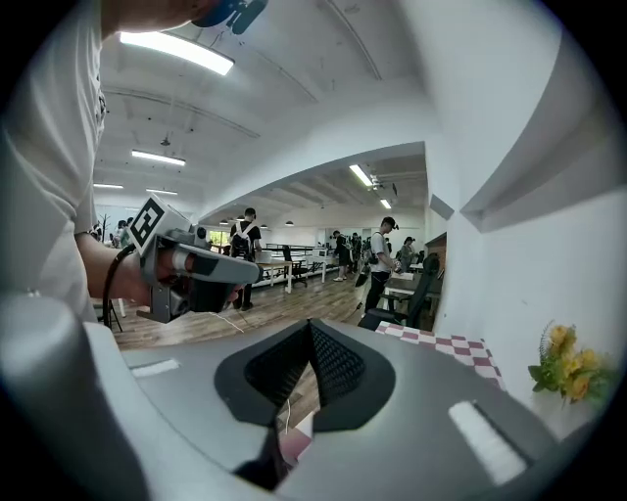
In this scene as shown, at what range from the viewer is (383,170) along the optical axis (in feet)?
11.639

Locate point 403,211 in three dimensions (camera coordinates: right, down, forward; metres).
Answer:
(3.552, -1.460, 5.244)

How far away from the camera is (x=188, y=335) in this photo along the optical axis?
140.4 centimetres

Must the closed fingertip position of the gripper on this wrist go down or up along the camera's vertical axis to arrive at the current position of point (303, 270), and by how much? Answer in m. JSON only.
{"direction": "down", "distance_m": 0.582}

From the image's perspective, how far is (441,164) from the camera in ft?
2.675

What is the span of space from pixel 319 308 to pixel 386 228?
6.153ft

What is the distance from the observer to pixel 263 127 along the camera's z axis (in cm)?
239.7

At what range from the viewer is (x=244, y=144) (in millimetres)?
2967

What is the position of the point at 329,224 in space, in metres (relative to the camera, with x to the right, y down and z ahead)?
(0.576, -0.848, 5.118)

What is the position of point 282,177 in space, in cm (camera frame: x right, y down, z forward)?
(-45.9, -107.0, 207.5)

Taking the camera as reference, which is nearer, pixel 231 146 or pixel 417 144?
pixel 417 144

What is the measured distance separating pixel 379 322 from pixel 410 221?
5.321 m

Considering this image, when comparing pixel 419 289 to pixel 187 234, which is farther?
pixel 419 289

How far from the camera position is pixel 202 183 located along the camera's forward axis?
4.930m

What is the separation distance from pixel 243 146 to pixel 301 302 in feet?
12.858

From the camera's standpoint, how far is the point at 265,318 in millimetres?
2215

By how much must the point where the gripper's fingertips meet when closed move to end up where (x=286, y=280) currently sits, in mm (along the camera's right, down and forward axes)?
(-784, 889, 4196)

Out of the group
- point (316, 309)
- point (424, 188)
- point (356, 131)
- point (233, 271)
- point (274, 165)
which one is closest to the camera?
point (233, 271)

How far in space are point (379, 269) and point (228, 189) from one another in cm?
398.0

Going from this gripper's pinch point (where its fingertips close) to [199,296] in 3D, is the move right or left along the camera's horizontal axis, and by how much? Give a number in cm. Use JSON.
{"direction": "left", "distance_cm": 15.4}

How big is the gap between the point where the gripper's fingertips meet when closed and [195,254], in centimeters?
14.2

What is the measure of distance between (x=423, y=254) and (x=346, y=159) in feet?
17.561

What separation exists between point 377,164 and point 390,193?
1.040m

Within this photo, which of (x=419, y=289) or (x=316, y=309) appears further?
(x=316, y=309)

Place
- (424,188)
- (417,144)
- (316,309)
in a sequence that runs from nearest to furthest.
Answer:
(417,144) < (316,309) < (424,188)

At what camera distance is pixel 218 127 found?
7.714 ft

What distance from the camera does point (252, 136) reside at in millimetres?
2531
